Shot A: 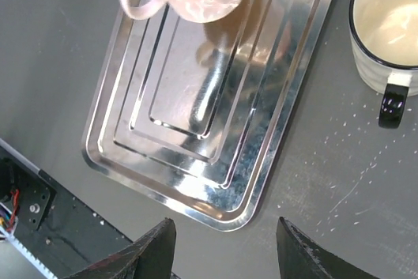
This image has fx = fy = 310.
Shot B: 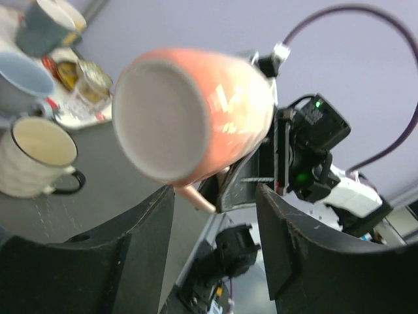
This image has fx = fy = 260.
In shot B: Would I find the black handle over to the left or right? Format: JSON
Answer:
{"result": "left"}
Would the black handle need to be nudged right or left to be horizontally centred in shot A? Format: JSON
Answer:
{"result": "left"}
